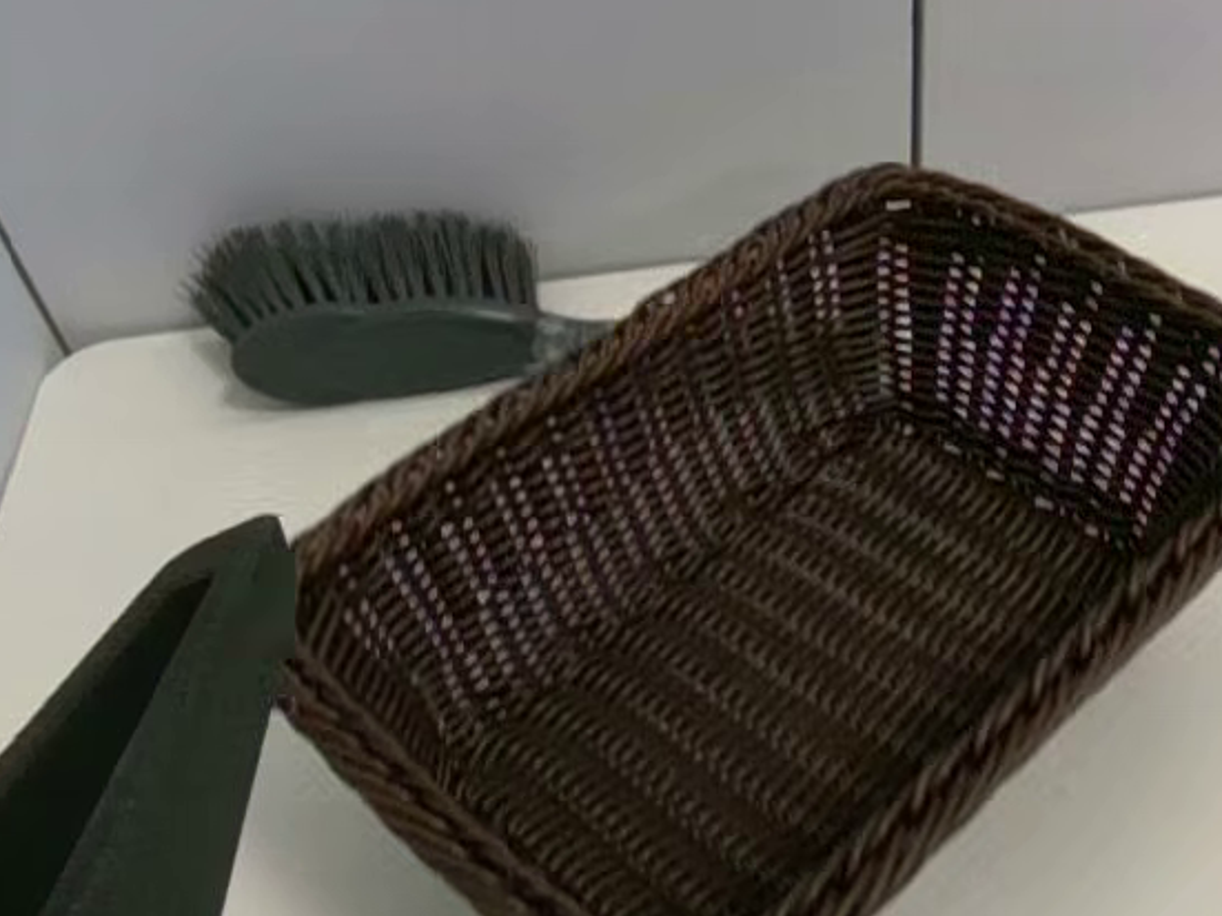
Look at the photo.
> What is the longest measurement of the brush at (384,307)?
5.9 inches, roughly.
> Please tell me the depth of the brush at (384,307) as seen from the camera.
I'd estimate 23.4 inches.
